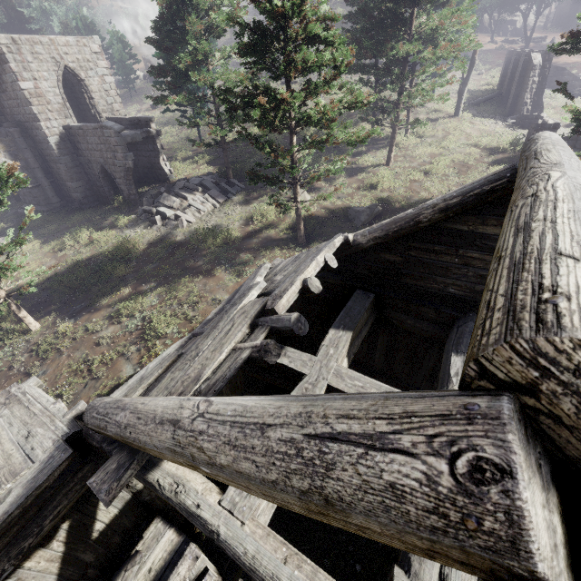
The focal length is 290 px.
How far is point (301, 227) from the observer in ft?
43.1

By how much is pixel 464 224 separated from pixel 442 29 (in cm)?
1777

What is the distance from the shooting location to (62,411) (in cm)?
459

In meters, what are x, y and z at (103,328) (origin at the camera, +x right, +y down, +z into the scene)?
(-7.45, 1.50, 11.54)

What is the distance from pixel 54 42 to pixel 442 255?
26063mm

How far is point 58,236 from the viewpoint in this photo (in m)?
18.9

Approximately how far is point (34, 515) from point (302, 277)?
461 cm

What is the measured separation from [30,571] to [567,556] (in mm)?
6048

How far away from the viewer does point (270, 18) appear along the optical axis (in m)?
8.13

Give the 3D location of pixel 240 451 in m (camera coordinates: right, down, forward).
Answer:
(-0.23, 0.75, 1.35)

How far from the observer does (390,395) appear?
1.01 meters

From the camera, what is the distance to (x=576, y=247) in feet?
3.15

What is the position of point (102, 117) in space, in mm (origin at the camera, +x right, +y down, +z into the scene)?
(-13658, -12539, 21062)

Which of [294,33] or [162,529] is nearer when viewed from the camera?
[162,529]

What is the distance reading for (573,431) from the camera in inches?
29.1

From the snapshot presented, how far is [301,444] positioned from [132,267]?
15.4 m

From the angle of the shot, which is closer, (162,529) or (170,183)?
(162,529)

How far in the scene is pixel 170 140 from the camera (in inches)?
1168

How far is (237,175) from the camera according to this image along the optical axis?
20.5 meters

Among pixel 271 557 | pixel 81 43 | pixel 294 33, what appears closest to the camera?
pixel 271 557

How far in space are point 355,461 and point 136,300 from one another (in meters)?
13.1

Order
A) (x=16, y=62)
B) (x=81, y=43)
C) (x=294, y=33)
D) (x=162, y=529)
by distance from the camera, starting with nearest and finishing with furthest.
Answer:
(x=162, y=529) → (x=294, y=33) → (x=16, y=62) → (x=81, y=43)
